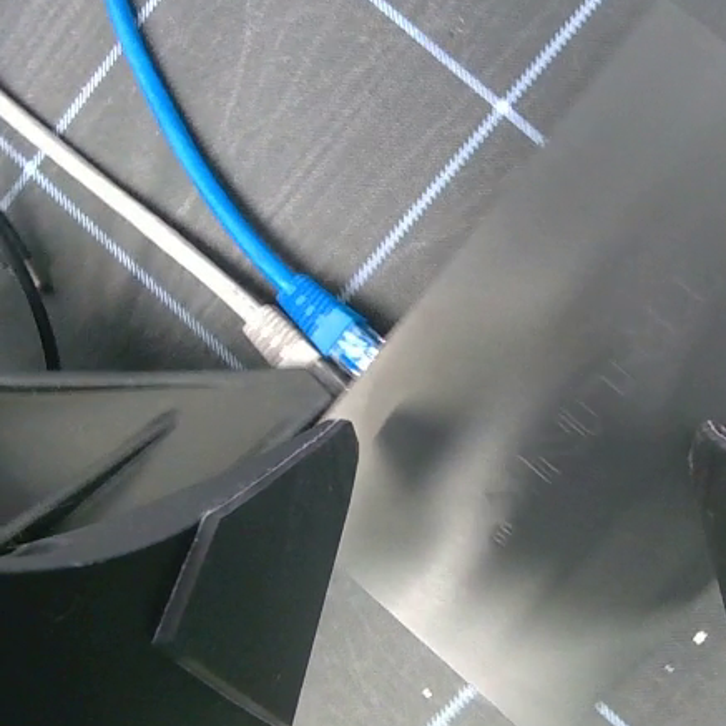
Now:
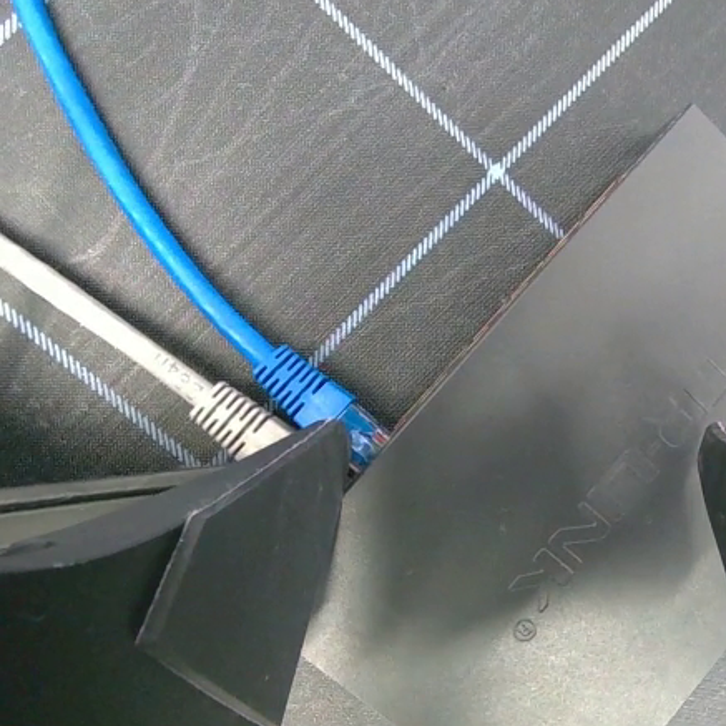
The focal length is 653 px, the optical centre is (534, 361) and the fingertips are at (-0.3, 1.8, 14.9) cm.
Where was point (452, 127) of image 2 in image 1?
[460, 69]
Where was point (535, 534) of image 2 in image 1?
[509, 441]
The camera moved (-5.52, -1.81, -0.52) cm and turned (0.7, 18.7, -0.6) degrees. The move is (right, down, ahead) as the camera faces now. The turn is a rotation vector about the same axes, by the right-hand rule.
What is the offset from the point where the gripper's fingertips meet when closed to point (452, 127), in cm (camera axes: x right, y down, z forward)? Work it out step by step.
In image 1: (460, 69)
Lens distortion: small
Corrected for the turn = (460, 69) rotated by (-0.7, -18.7, 0.6) degrees = (232, 49)
Disparity in x = 232 - 452 = -220 px
Pixels from centre = 232 - 534 = -302 px
Depth = (focal length * move right - pixels from centre * move ahead) / disparity = (653 * (-5.52) - (-302) * (-0.52)) / (-220) = (-3604.56 - 157.04) / (-220) = -3761.6 / (-220) = 17.1 cm
Right of the camera = (x - centre x) * depth / focal length = (452 - 534) * 17.1 / 653 = -2.1 cm
Down from the camera = (y - centre y) * depth / focal length = (127 - 361) * 17.1 / 653 = -6.1 cm
Offset = (right, down, depth) - fingertips = (-2.1, -6.1, 17.1) - (-0.3, 1.8, 14.9) = (-1.8, -7.9, 2.2) cm
Between the fingers? no
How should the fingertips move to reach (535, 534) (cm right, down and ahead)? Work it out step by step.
In image 1: (509, 441)
Lens distortion: small
Corrected for the turn = (509, 441) rotated by (-0.7, -18.7, 0.6) degrees = (284, 454)
Disparity in x = 284 - 535 = -251 px
Pixels from centre = 284 - 534 = -250 px
Depth = (focal length * move right - pixels from centre * move ahead) / disparity = (653 * (-5.52) - (-250) * (-0.52)) / (-251) = (-3604.56 - 130) / (-251) = -3734.56 / (-251) = 14.9 cm
Right of the camera = (x - centre x) * depth / focal length = (535 - 534) * 14.9 / 653 = 0.0 cm
Down from the camera = (y - centre y) * depth / focal length = (534 - 361) * 14.9 / 653 = 3.9 cm
Offset = (right, down, depth) - fingertips = (0.0, 3.9, 14.9) - (-0.3, 1.8, 14.9) = (0.3, 2.1, 0.0) cm
Between the fingers? maybe
